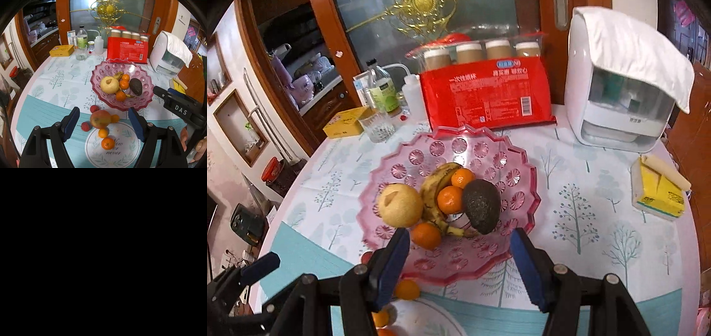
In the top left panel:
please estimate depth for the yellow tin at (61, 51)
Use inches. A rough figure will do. 18
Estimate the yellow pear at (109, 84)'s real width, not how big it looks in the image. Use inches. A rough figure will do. 3
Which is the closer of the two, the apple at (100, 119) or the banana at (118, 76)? apple
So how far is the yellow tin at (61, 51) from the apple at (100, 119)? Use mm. 515
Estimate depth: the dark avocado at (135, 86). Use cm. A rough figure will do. 31
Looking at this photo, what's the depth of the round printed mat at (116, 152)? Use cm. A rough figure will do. 21
